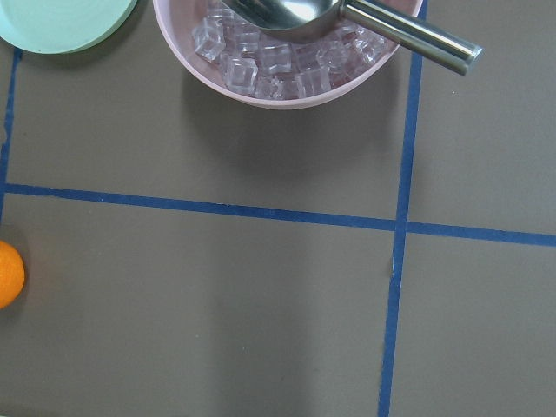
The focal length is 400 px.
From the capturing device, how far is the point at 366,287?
368 mm

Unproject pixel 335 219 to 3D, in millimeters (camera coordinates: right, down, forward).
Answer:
(53, 11, 373)

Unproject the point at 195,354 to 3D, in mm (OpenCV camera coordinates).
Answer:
(-80, 140, 383)

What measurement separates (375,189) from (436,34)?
15.1 cm

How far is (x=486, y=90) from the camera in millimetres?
362

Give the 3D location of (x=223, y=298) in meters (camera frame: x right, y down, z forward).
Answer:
(-0.053, 0.087, 0.382)

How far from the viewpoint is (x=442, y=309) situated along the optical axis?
0.36 m

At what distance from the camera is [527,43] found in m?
0.36

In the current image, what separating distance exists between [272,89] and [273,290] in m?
0.18

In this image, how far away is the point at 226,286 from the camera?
0.38m

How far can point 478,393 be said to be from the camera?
1.160 feet

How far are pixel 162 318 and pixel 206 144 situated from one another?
17.3cm

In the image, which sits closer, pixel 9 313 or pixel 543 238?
pixel 543 238

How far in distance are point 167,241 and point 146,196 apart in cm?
4.9

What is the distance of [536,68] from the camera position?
358 mm

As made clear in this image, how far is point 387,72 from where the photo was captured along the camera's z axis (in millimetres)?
373

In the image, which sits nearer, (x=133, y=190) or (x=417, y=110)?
(x=417, y=110)

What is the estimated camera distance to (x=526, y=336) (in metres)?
0.35

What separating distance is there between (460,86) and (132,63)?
31.5 cm

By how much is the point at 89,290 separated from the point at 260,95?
25.4 centimetres
